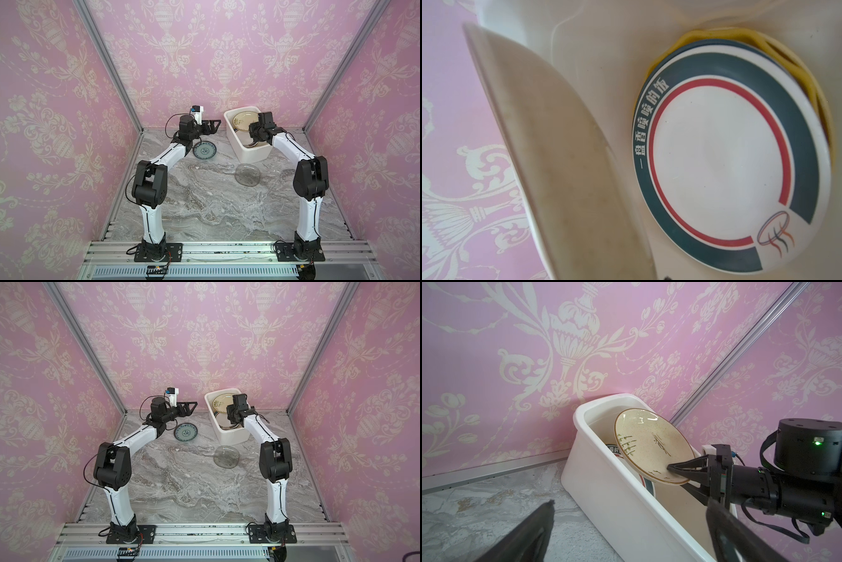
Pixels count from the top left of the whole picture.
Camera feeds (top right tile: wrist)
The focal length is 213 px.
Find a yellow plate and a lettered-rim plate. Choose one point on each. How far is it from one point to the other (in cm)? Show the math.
Yellow plate: pixel (818, 94), depth ≈ 13.8 cm
Lettered-rim plate: pixel (727, 159), depth ≈ 17.7 cm
Gap in the image plane ≈ 5.7 cm
Depth gap = 17.7 - 13.8 = 3.9 cm
Straight-line distance = sqrt(gap in the image plane^2 + depth gap^2) = sqrt(5.7^2 + 3.9^2) = 6.9 cm
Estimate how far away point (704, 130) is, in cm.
18.7
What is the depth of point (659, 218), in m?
0.241
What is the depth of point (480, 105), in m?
0.196
